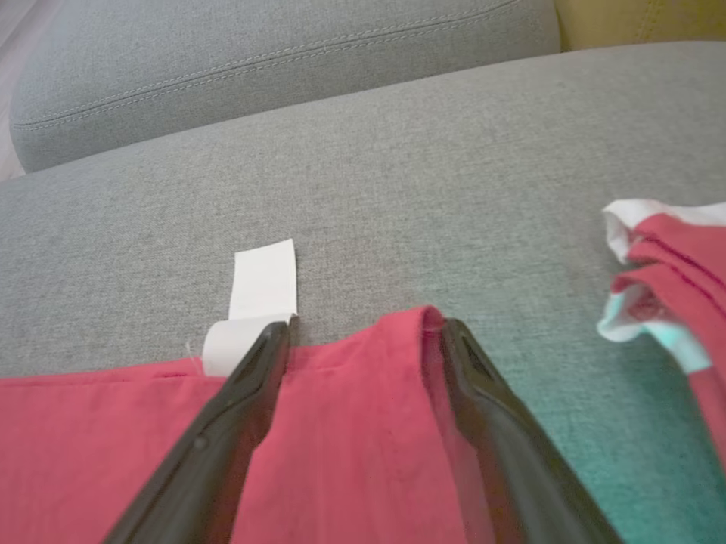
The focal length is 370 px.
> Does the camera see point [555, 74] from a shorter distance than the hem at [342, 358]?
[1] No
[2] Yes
[1]
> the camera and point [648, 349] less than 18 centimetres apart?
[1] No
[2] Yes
[2]
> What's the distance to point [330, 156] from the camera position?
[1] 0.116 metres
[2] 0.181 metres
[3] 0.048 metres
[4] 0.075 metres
[2]
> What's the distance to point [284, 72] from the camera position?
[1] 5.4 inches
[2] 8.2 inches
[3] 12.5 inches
[3]
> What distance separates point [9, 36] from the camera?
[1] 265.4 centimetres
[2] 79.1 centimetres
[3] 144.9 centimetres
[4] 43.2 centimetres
[3]
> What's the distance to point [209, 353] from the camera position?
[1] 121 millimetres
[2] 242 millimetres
[1]
